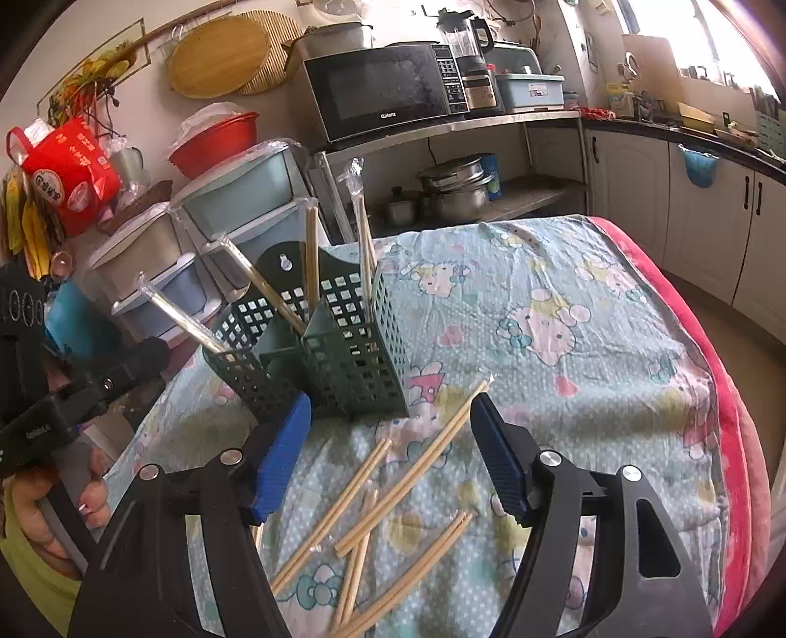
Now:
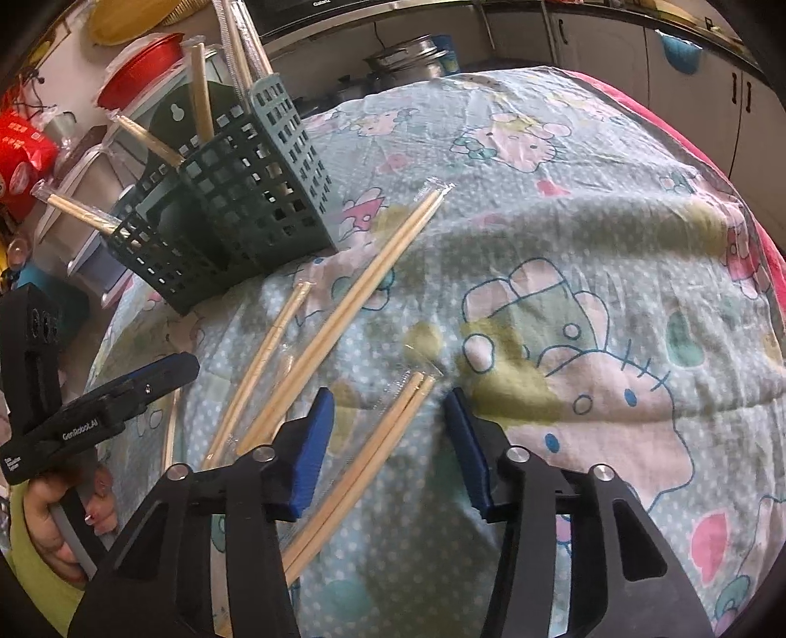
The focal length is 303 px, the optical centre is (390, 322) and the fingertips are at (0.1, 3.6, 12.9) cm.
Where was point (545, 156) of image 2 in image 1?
[566, 348]
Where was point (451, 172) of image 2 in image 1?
[495, 359]
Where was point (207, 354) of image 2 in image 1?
[300, 472]
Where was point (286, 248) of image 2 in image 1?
[370, 405]
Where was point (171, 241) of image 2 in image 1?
[274, 377]
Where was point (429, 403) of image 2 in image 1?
[468, 531]
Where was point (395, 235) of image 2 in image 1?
[455, 417]
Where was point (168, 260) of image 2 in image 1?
[266, 388]
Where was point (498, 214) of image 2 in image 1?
[524, 412]
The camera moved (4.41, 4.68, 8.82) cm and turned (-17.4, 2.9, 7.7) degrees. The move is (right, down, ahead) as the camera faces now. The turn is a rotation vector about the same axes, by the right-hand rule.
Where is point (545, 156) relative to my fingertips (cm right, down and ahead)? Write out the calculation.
Match in image 1: (566, 348)
Lens distortion: too large to triangulate
Depth ≈ 18.3 cm
Right of the camera ≈ 11.9 cm
Down from the camera ≈ -12.8 cm
From the fingertips = (right, down, depth) - fingertips = (11.9, -12.8, 18.3) - (0.1, 3.6, 12.9) = (11.8, -16.4, 5.4) cm
Would the fingertips close on that exact spot? no
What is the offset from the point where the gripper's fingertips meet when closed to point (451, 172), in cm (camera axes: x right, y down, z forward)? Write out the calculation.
Match in image 1: (495, 359)
Lens distortion: too large to triangulate
Depth ≈ 20.3 cm
Right of the camera ≈ 4.6 cm
Down from the camera ≈ -11.3 cm
From the fingertips = (right, down, depth) - fingertips = (4.6, -11.3, 20.3) - (0.1, 3.6, 12.9) = (4.5, -14.9, 7.4) cm
Would the fingertips close on that exact spot? no
